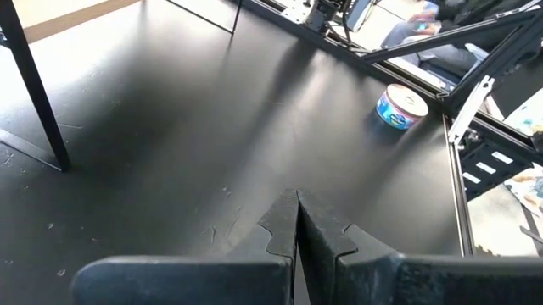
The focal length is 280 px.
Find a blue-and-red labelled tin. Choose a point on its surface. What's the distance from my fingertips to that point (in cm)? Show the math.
Where the fingertips would meet: at (298, 203), depth ≈ 11.0 cm
Blue-and-red labelled tin: at (402, 107), depth ≈ 48.7 cm
Forward = object depth - fingertip depth = 48.7 - 11.0 = 37.7 cm
Right of the fingertips ≈ 22.0 cm
Down from the fingertips ≈ -10.4 cm
Straight-line distance = √(forward² + right² + down²) = √(37.7² + 22.0² + (-10.4)²) = 44.9 cm
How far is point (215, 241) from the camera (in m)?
0.274
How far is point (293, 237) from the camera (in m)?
0.068
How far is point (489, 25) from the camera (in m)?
0.504
